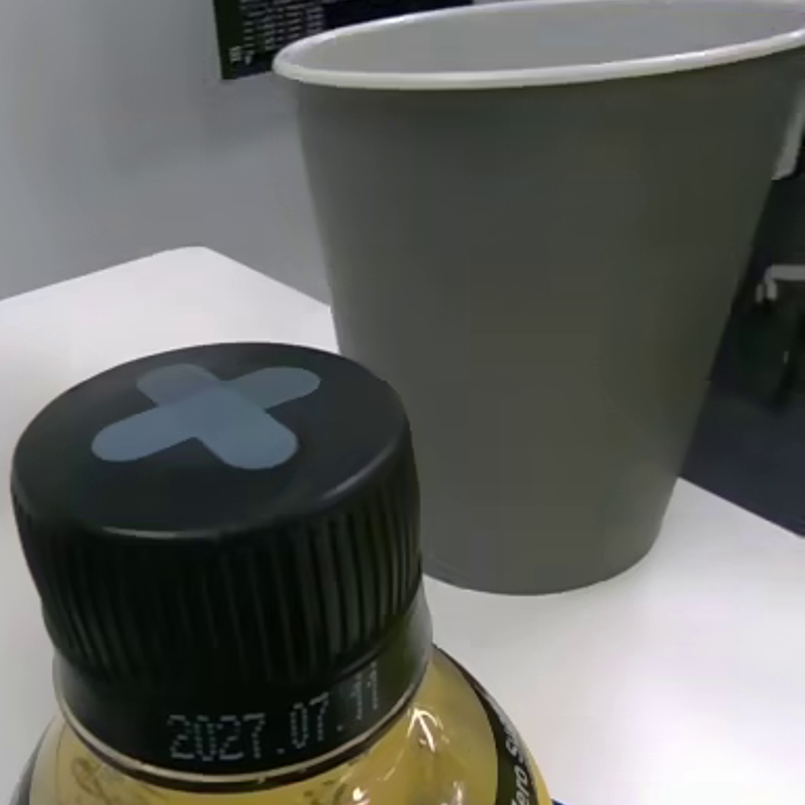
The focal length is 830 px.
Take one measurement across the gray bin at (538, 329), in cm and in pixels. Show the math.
Real size: about 28.6 cm
Edges: (536, 0), (586, 583)
Size in the image = sqrt((586 - 536)^2 + (583 - 0)^2) = 585 px
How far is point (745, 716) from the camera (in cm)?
32.6
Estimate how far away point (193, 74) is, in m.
1.619
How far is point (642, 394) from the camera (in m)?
0.325
